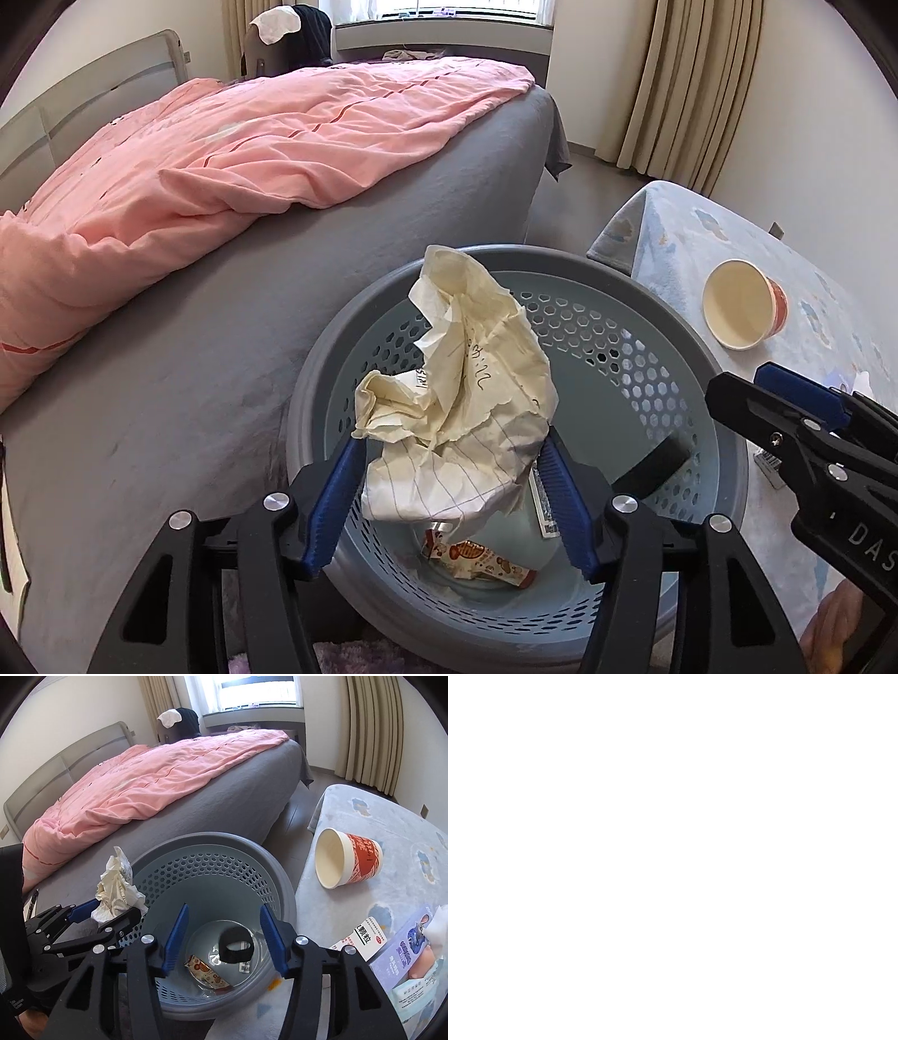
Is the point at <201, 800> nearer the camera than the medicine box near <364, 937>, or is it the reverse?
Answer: The medicine box near <364, 937>.
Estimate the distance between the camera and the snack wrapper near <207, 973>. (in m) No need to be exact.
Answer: 0.33 meters.
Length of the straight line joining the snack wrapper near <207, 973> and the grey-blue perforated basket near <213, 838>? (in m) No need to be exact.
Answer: 0.30 meters.
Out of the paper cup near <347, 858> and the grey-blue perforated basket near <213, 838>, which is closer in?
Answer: The paper cup.
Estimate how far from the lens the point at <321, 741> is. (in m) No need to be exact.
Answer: 1.25 meters.
